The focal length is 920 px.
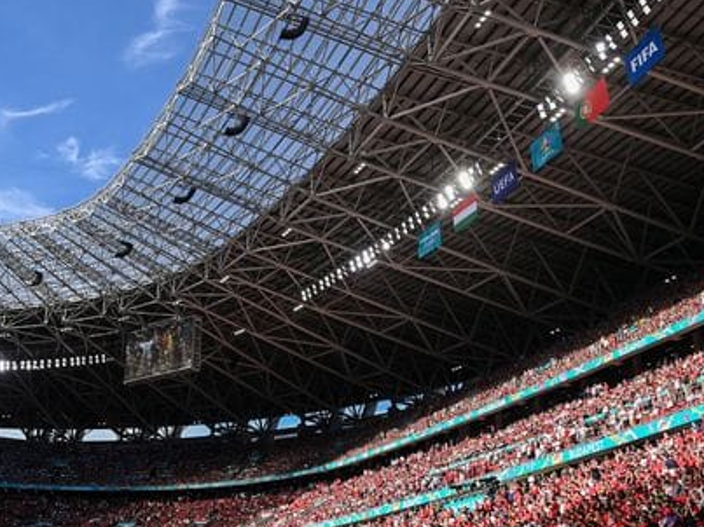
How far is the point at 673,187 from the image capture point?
1324 inches

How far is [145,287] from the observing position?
144ft

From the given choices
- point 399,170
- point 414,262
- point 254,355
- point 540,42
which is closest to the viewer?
point 540,42

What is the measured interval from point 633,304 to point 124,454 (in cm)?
3534

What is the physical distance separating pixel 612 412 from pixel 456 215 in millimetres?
8219

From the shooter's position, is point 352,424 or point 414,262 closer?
point 414,262

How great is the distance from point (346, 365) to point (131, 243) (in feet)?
46.9

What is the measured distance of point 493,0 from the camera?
2416 centimetres

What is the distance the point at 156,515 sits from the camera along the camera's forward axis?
53786 millimetres

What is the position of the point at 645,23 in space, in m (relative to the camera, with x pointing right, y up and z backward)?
(7.78, 6.37, -24.58)

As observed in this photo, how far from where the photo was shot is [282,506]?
50.5 metres

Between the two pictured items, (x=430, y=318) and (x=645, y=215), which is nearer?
(x=645, y=215)

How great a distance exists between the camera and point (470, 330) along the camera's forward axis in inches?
1845

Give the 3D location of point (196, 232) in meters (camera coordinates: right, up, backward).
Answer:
(-6.76, 1.33, -39.96)

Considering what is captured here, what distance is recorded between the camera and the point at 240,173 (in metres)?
35.4

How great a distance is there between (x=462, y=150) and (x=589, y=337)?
506 inches

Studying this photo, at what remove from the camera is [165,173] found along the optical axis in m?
36.2

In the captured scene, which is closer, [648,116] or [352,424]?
[648,116]

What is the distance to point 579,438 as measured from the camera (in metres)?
30.4

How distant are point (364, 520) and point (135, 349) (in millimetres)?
15225

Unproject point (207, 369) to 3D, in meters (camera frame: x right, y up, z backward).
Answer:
(-8.64, -6.29, -54.88)

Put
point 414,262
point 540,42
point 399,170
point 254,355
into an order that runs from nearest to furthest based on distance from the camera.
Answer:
point 540,42 < point 399,170 < point 414,262 < point 254,355

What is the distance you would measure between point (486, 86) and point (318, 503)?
26723mm
